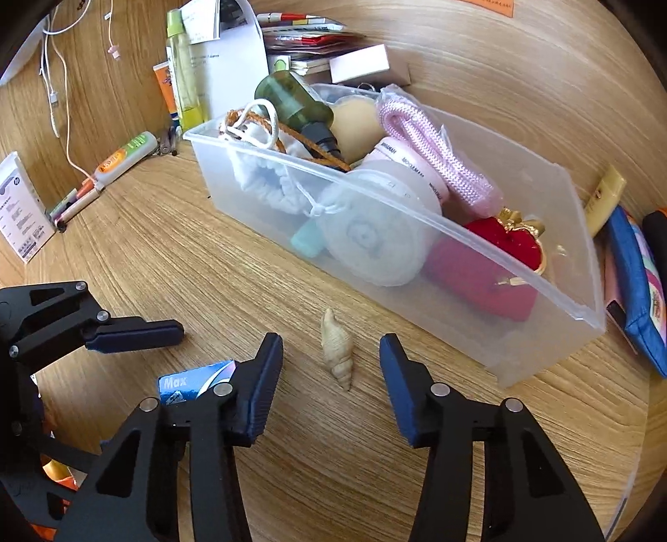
what is distance of the bin at <417, 217> to the camera
about 8.4 cm

What's the camera's distance to the shell at <337, 348>?
about 12.1 cm

Camera-to-surface at <410, 148> range?
about 13.6 cm

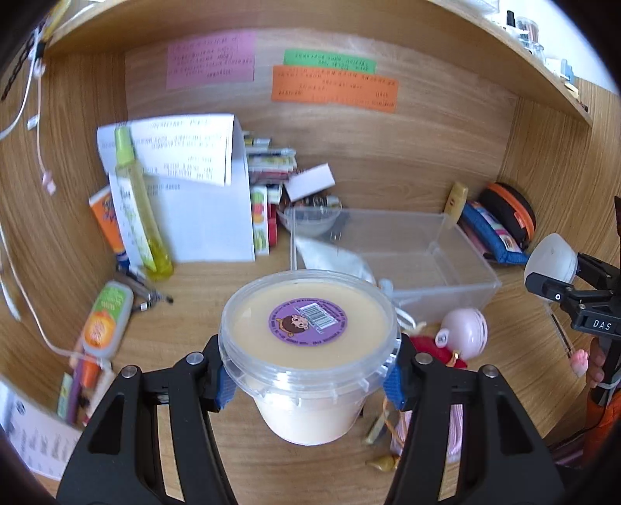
what is distance of the white cloth bag at <333, 256> to the camera
about 24.2 cm

What's the camera's distance to the purple sticker at <307, 321>?
about 8.3 cm

Camera-to-surface at <383, 119> range?
about 35.2 cm

